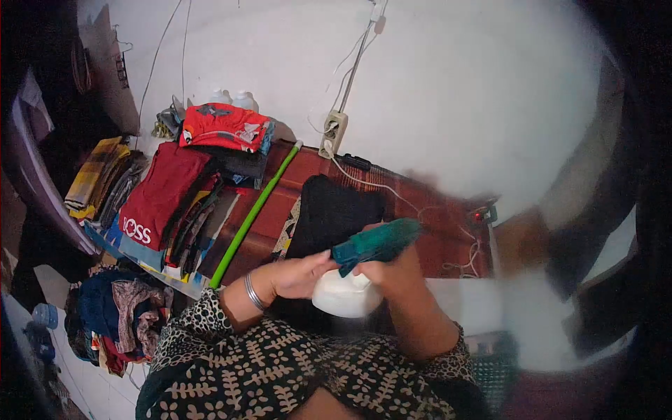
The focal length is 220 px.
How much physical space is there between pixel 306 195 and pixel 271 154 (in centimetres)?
37.1

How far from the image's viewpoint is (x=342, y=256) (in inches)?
7.11

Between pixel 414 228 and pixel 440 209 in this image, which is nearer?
pixel 414 228

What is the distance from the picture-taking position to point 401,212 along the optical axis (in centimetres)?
75.2

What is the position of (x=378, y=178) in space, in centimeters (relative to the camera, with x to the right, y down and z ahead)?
(21.3, -15.8, 81.6)

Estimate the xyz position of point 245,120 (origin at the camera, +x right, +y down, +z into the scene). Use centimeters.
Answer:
(-24.2, -30.7, 58.6)

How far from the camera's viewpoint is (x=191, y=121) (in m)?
0.480

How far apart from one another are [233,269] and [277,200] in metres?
0.265

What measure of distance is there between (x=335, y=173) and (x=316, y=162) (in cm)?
9.0

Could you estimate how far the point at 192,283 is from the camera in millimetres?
500

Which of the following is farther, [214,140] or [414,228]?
[214,140]

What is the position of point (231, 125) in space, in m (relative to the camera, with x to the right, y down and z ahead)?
(-0.260, -0.264, 0.526)

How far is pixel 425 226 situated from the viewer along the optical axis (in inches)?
28.40

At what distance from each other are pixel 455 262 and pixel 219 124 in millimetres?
883

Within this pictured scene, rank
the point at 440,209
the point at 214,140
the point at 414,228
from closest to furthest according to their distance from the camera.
the point at 414,228, the point at 214,140, the point at 440,209

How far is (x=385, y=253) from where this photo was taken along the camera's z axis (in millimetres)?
191

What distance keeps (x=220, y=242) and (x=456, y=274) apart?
2.492 ft

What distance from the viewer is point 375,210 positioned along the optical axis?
1.922 feet

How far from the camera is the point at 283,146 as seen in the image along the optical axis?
83.1 cm

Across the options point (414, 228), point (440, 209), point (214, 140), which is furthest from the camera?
point (440, 209)

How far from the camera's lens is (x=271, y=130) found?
24.50 inches

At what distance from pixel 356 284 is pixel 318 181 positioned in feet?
1.221
